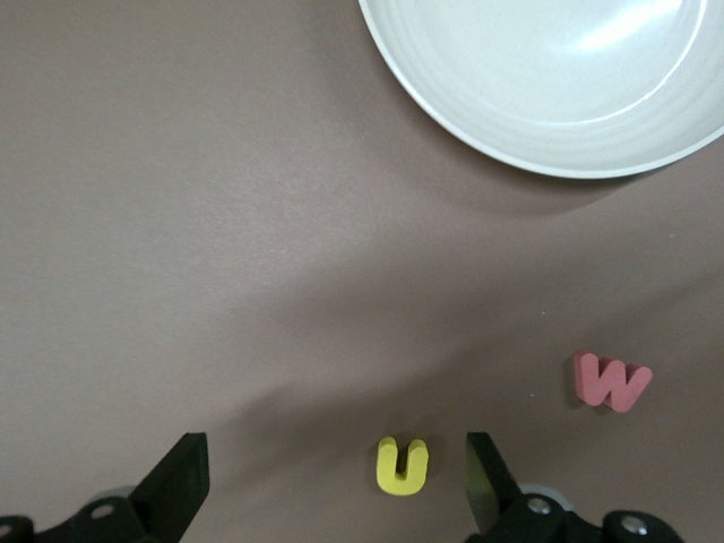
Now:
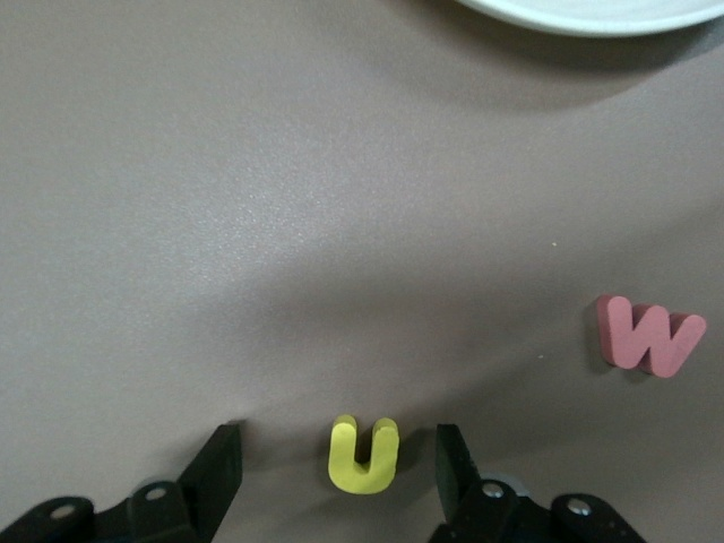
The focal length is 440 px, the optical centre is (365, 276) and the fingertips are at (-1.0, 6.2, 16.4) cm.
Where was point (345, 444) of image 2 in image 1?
[389, 459]
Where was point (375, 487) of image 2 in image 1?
[410, 490]
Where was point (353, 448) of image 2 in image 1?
[395, 462]
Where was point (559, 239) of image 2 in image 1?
[546, 309]
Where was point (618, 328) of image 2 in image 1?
[588, 376]
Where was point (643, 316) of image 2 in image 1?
[606, 367]
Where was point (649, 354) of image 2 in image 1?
[610, 395]
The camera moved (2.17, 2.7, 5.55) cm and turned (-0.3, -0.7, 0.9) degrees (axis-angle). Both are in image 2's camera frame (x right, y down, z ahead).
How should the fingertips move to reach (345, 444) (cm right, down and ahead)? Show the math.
Match in image 1: (389, 459)
Lens distortion: small
With the camera's turn undone = (389, 459) rotated by (0.3, 0.7, -0.9) degrees = (397, 456)
Disparity in x = 397 - 345 = 52 px
Pixels from centre = 397 - 365 = 32 px
Depth = (focal length * move right - pixels from centre * move ahead) / disparity = (440 * 2.17 - 32 * 5.55) / 52 = (954.8 - 177.6) / 52 = 777.2 / 52 = 14.9 cm
Right of the camera = (x - centre x) * depth / focal length = (345 - 365) * 14.9 / 440 = -0.7 cm
Down from the camera = (y - centre y) * depth / focal length = (444 - 276) * 14.9 / 440 = 5.7 cm
From the fingertips = (right, down, depth) - fingertips = (-0.7, 5.7, 14.9) - (-1.0, 6.2, 16.4) = (0.3, -0.5, -1.5) cm
Between the fingers? yes
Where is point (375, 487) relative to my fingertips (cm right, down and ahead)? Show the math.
Match in image 1: (410, 490)
Lens distortion: small
With the camera's turn undone = (410, 490) rotated by (0.3, 0.7, -0.9) degrees = (419, 487)
Disparity in x = 419 - 375 = 44 px
Pixels from centre = 419 - 365 = 54 px
Depth = (focal length * move right - pixels from centre * move ahead) / disparity = (440 * 2.17 - 54 * 5.55) / 44 = (954.8 - 299.7) / 44 = 655.1 / 44 = 14.9 cm
Right of the camera = (x - centre x) * depth / focal length = (375 - 365) * 14.9 / 440 = 0.3 cm
Down from the camera = (y - centre y) * depth / focal length = (487 - 276) * 14.9 / 440 = 7.1 cm
From the fingertips = (right, down, depth) - fingertips = (0.3, 7.1, 14.9) - (-1.0, 6.2, 16.4) = (1.3, 0.9, -1.5) cm
Between the fingers? yes
